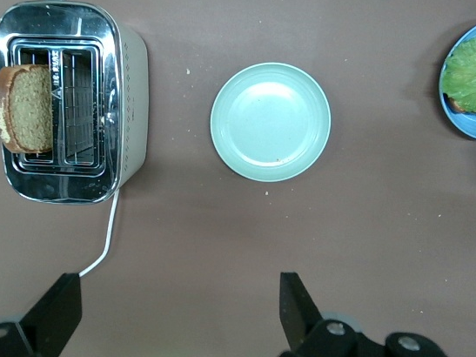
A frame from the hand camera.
will need to grip the pale green plate at <271, 119>, how wide is it
Roughly is fine. Use a full sentence.
In reality, the pale green plate at <271, 119> is 20 centimeters wide.
For my depth test, please say which of the toaster at <125, 95> and the pale green plate at <271, 119> is the farther object. Use a full sentence.
Of the toaster at <125, 95> and the pale green plate at <271, 119>, the camera is farther from the pale green plate.
